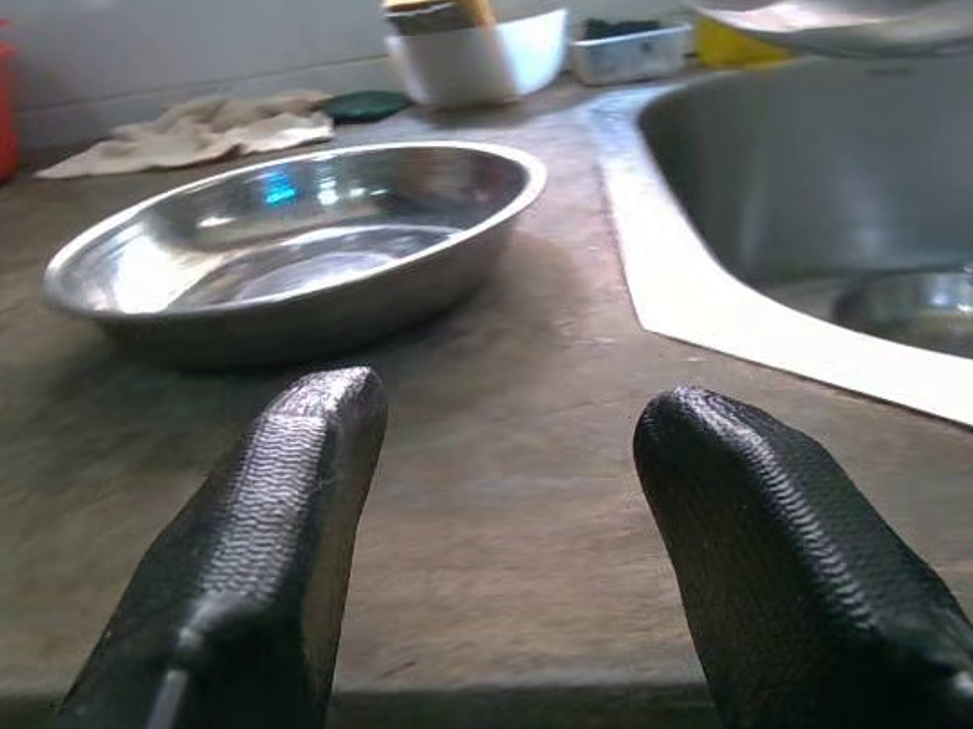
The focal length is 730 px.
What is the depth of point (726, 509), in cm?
7.8
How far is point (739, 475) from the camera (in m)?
0.076
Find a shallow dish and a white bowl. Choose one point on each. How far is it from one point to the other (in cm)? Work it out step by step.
Shallow dish: at (295, 240), depth ≈ 30.4 cm
White bowl: at (466, 33), depth ≈ 49.2 cm
Gap in the image plane ≈ 17.8 cm
Depth gap = 49.2 − 30.4 = 18.8 cm
Straight-line distance = √(gap in the image plane² + depth gap²) = √(17.8² + 18.8²) = 25.9 cm
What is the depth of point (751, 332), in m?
0.193
